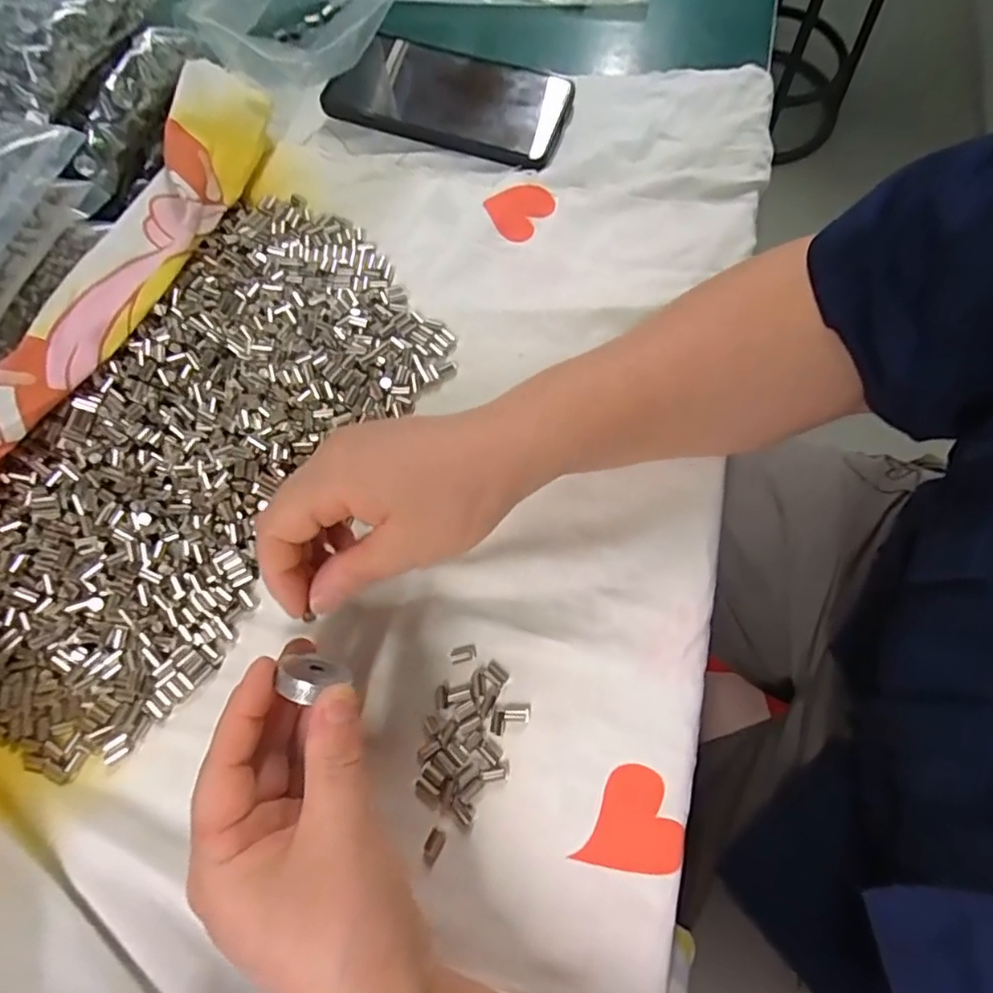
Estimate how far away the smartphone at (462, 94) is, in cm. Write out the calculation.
Opposite edges: (329, 81), (560, 138)
Actual size parallel to the image plane ≈ 16.5 cm
Apparent size = √((560 - 329)² + (138 - 81)²) = 238 px
Focal length ≈ 600 px
Depth = focal length · actual size / apparent size = 600 · 16.5 / 238 = 41.6 cm
